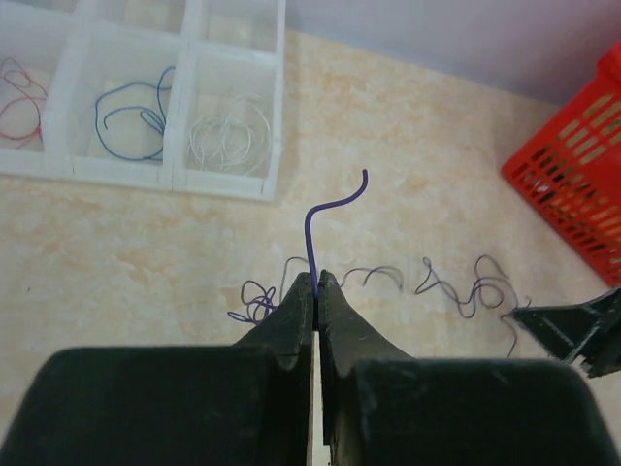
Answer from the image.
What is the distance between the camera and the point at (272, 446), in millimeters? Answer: Approximately 46 millimeters.
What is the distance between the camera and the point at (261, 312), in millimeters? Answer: Approximately 451 millimeters.
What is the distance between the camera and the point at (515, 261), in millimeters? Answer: Approximately 570 millimeters.
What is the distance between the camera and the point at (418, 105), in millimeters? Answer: Approximately 640 millimeters.
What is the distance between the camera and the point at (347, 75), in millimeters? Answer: Approximately 625 millimeters.
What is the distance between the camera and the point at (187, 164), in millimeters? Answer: Approximately 479 millimeters.
